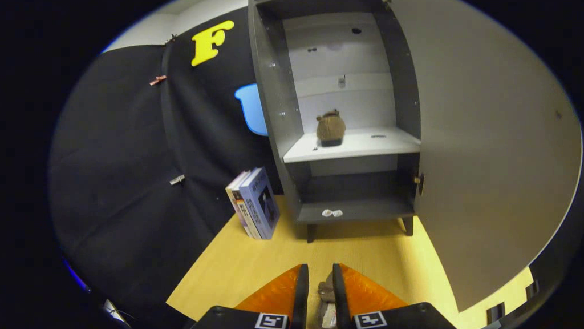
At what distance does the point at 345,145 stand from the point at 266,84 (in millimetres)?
244

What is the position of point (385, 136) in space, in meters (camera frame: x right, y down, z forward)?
(0.248, -0.094, 0.455)

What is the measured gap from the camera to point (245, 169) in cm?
81.1

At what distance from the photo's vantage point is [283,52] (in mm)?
483

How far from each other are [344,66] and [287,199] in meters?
0.51

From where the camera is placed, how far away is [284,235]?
609 millimetres

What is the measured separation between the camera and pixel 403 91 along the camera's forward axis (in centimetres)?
40.8

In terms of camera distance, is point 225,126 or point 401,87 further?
point 225,126

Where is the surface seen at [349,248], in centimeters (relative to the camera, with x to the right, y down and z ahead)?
(16.3, 27.7, 47.3)

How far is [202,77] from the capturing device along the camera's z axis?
709 mm

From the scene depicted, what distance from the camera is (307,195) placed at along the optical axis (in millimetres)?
633

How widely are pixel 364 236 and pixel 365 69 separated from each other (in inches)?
24.55

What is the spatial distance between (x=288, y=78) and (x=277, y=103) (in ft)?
0.57

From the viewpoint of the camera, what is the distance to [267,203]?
628mm

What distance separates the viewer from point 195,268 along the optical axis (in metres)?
0.51

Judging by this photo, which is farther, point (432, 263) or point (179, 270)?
point (179, 270)

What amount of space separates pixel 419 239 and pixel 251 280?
517 millimetres

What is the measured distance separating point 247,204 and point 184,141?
0.54 metres

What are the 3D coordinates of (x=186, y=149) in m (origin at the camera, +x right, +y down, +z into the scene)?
(-0.520, -0.097, 0.813)

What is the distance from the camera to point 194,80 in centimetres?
71.5

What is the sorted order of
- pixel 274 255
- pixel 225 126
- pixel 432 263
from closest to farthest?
pixel 432 263
pixel 274 255
pixel 225 126

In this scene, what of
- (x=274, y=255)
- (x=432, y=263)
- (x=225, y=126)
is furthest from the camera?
(x=225, y=126)
